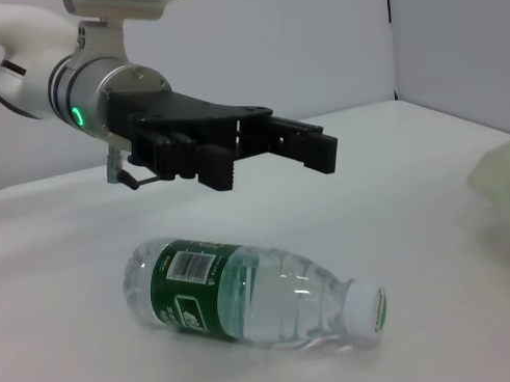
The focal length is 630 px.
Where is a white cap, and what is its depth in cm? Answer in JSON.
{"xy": [365, 309], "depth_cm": 36.8}
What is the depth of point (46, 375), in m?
0.420
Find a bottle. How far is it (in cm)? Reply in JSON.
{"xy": [267, 297], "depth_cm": 39.6}
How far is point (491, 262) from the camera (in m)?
0.476
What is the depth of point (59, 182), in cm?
82.0
